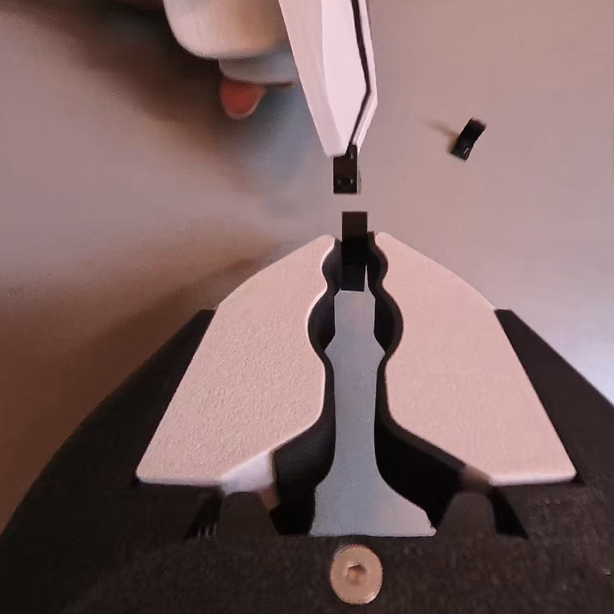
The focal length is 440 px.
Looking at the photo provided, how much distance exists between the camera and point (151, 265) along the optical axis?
7.03 inches

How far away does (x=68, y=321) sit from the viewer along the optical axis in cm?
17.5

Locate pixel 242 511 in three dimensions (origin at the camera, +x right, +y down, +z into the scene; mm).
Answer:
(-8, 27, 63)

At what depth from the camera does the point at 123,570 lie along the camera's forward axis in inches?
2.20

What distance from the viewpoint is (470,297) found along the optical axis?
96 millimetres

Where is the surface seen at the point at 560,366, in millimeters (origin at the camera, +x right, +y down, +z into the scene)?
(48, 11, 78)

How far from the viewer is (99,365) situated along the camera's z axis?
0.173 meters

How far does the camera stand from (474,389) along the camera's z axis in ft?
0.248

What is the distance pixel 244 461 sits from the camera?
6.9 cm

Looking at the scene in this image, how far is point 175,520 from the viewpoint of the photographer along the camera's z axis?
0.209 feet

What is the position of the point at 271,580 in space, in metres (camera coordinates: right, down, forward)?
(-0.003, 0.030, 0.053)

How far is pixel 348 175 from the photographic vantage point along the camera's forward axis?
0.139 metres
